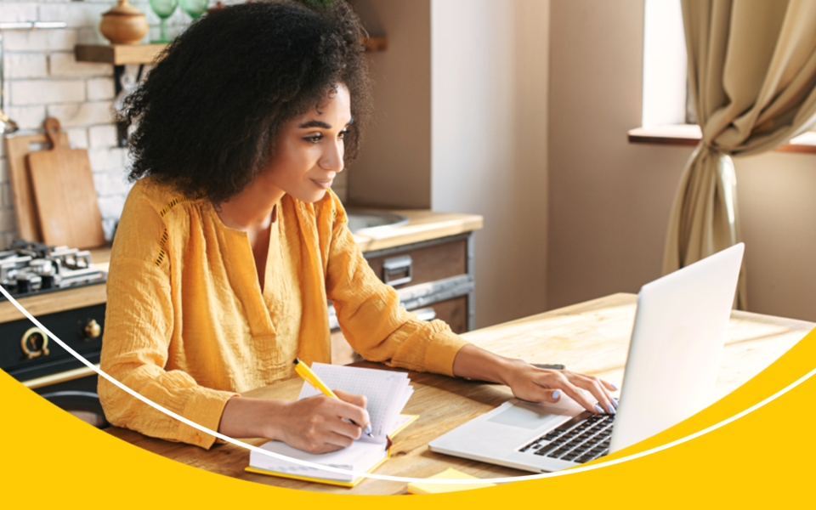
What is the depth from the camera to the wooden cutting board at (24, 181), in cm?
236.5
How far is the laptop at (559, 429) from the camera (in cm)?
98.9
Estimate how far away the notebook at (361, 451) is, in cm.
108.9
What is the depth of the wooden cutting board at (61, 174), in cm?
243.9
